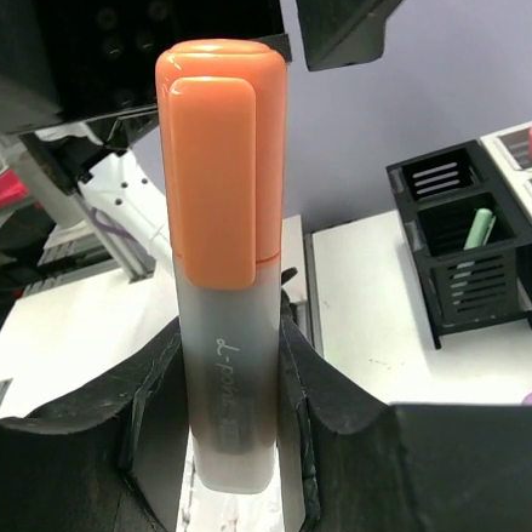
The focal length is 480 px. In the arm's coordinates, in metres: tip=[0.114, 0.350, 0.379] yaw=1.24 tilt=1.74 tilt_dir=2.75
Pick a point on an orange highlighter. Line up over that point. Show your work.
Orange highlighter: pixel (219, 87)
Spot straight below the gripper: below the image
Offset right in the image ≈ 0.029 m
Offset up in the image ≈ -0.024 m (measured parallel to the ground, though from here the point appears above the landing spot)
Image right, in the arm's axes = (cos(yaw), sin(yaw)) = (cos(1.24), sin(1.24)) = (0.325, 0.946)
Image up, in the arm's axes = (-sin(yaw), cos(yaw)) = (-0.946, 0.325)
Move = offset right · image right + offset up · image up = 0.029 · (0.325, 0.946) + (-0.024) · (-0.946, 0.325) = (0.032, 0.020) m
New position = tip + move = (0.114, 0.350) + (0.032, 0.020) = (0.146, 0.370) m
Distance to move = √(0.032² + 0.020²) = 0.038 m
Lined up already (within 0.02 m)? 0.038 ≥ 0.02, so no
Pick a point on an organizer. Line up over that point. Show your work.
Organizer: pixel (488, 285)
Spot straight below the gripper: below the image
Offset right in the image ≈ 0.148 m
Offset up in the image ≈ 0.249 m
Image right, in the arm's axes = (cos(yaw), sin(yaw)) = (cos(1.24), sin(1.24)) = (0.325, 0.946)
Image up, in the arm's axes = (-sin(yaw), cos(yaw)) = (-0.946, 0.325)
Move = offset right · image right + offset up · image up = 0.148 · (0.325, 0.946) + 0.249 · (-0.946, 0.325) = (-0.187, 0.221) m
New position = tip + move = (0.114, 0.350) + (-0.187, 0.221) = (-0.073, 0.571) m
Distance to move = √((-0.187)² + 0.221²) = 0.289 m
Lined up already (within 0.02 m)? 0.289 ≥ 0.02, so no
